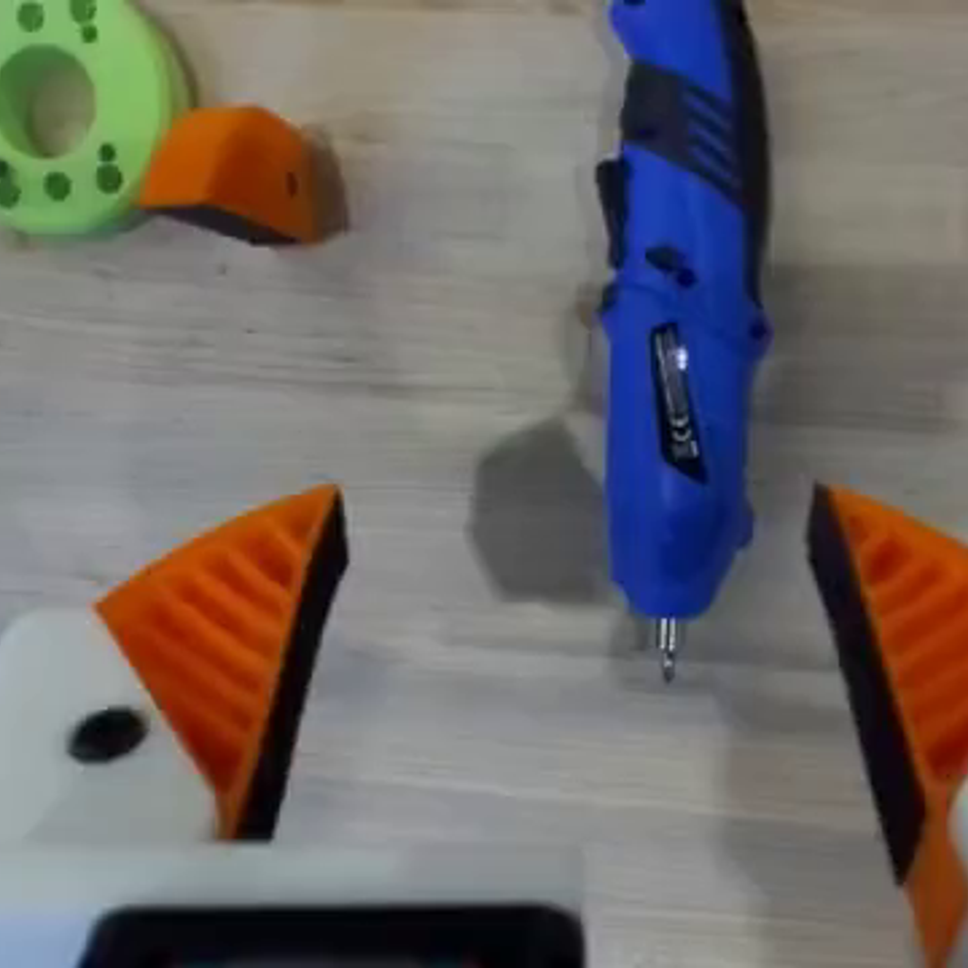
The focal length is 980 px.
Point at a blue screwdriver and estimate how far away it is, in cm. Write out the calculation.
Pixel: (681, 184)
Endpoints: (609, 340), (767, 340)
Size in pixels = 767 - 609 = 158 px
Actual size ≈ 5.2 cm
Depth = focal length * actual size / size in pixels = 980 * 5.2 / 158 = 32.3 cm
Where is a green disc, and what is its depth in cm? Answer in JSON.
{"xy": [17, 41], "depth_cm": 33.5}
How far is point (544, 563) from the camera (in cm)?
36.2
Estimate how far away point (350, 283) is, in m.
0.356
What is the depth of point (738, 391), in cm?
31.5
